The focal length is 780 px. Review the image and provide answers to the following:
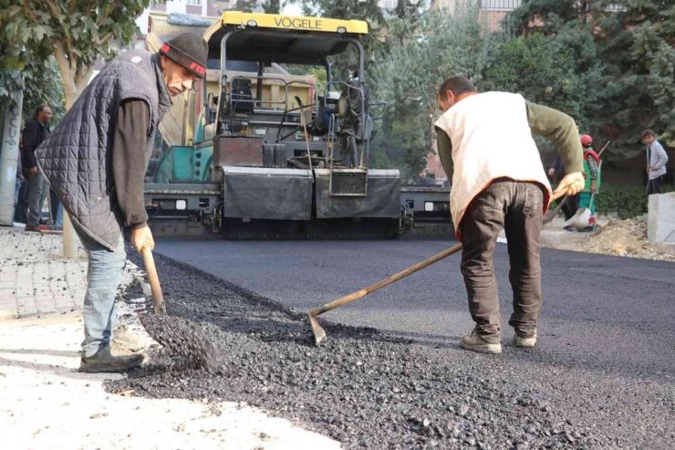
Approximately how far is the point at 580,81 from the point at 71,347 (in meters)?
18.2

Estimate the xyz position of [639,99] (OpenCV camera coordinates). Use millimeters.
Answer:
(7607, -3144, 19531)

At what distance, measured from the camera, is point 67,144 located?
3299mm

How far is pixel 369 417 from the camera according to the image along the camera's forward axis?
8.70ft

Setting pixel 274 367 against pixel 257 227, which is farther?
pixel 257 227

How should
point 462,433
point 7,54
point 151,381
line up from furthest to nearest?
point 7,54
point 151,381
point 462,433

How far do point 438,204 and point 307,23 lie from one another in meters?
3.09

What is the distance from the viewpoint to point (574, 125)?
12.7 ft

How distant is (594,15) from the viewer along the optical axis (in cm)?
2067

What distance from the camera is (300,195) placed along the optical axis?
32.3 ft

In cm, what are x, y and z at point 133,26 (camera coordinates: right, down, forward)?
(-192, -186, 729)

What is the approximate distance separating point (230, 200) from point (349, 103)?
7.42ft

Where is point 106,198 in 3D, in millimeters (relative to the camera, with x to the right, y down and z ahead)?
(-999, -114, 3355)

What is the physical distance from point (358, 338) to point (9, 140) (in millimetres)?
9123

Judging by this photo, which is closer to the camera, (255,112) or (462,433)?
(462,433)

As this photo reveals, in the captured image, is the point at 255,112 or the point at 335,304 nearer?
the point at 335,304

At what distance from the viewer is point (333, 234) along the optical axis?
10547mm

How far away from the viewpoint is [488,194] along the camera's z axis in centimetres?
368

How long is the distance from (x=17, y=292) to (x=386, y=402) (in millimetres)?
3601

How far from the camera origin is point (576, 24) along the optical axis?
21125mm

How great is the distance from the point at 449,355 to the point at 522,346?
44cm

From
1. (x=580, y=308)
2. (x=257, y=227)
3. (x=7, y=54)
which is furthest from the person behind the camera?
(x=257, y=227)

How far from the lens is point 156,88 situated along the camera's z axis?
3.38m
